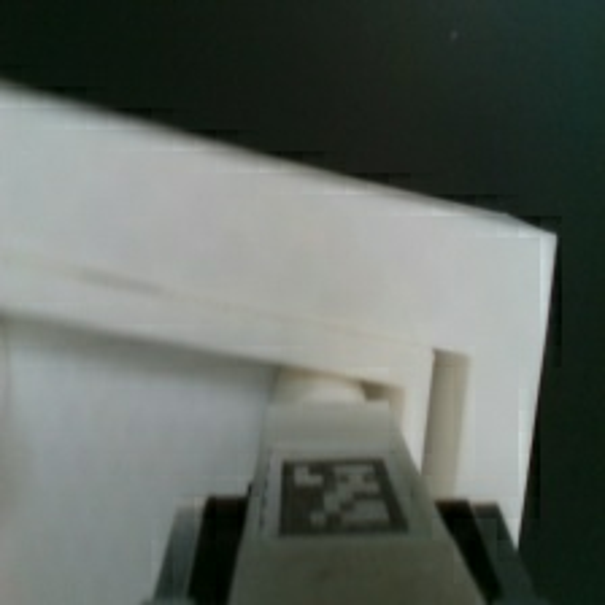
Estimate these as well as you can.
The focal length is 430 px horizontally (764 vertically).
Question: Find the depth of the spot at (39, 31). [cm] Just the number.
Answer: 12.2

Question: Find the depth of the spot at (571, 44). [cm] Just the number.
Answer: 13.1

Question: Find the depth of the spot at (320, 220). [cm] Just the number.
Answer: 10.4

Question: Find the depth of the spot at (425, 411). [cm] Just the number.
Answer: 11.3

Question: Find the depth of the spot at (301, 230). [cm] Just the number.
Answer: 10.4

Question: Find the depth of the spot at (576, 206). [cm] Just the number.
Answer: 13.8

